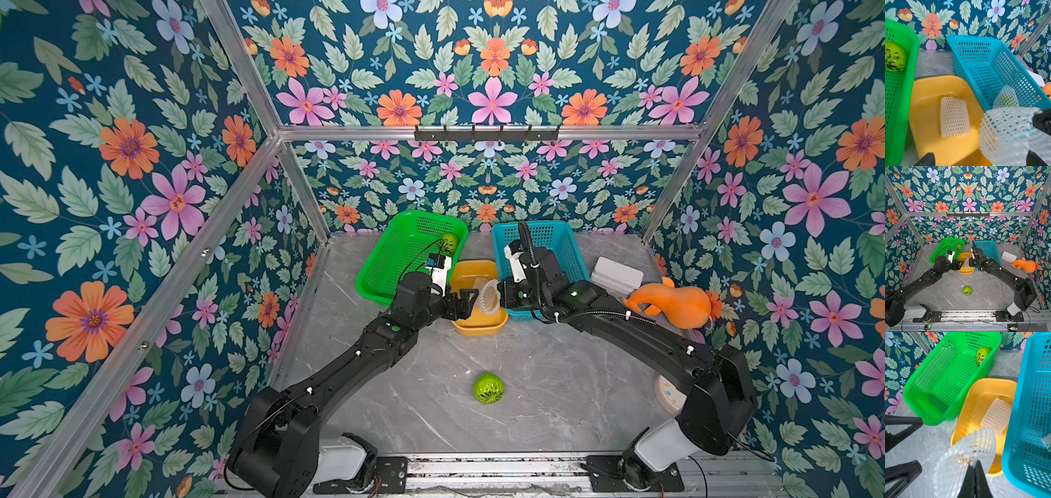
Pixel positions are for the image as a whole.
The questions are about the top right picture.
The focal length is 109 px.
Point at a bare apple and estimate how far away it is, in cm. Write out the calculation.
Location: (890, 56)
Opposite edges: (885, 69), (896, 43)
Apparent size = √((896 − 885)² + (69 − 43)²) = 28 px
Physical size ≈ 7.0 cm
Distance from the camera = focal length × physical size / apparent size = 109 × 7.0 / 28 = 27.2 cm
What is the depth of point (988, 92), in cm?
43.3
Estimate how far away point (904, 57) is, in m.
0.291
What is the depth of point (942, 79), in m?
0.300
